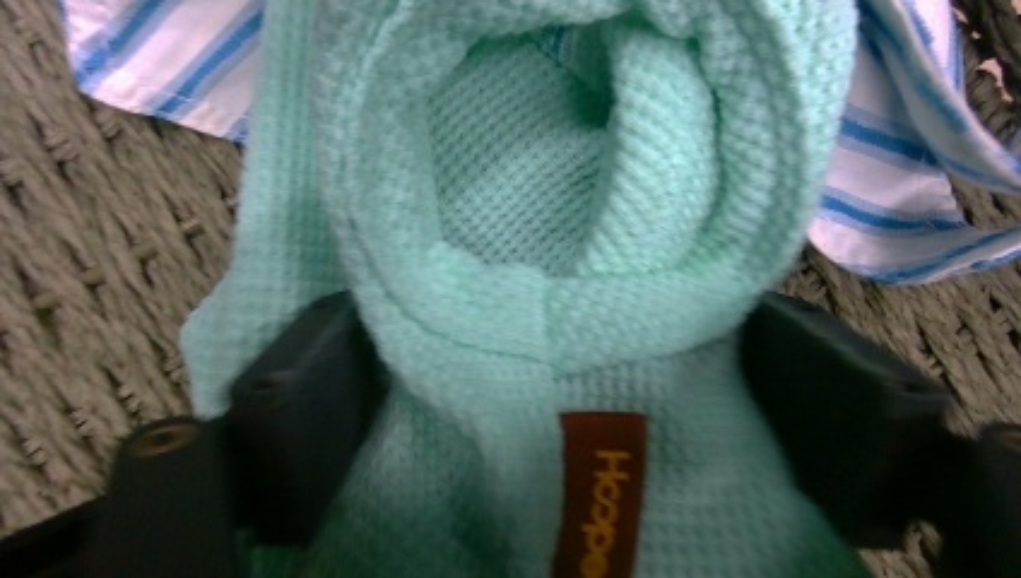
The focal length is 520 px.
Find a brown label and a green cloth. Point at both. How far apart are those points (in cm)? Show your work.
Brown label: at (605, 437), depth ≈ 7.7 cm
Green cloth: at (550, 205), depth ≈ 8.9 cm
Gap across the image ≈ 3.7 cm
Depth gap = 8.9 − 7.7 = 1.2 cm
Straight-line distance = √(gap across the image² + depth gap²) = √(3.7² + 1.2²) = 3.9 cm
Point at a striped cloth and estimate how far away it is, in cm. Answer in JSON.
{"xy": [164, 54], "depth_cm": 10.5}
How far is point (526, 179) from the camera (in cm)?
8.9
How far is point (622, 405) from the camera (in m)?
0.081
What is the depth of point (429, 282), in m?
0.082
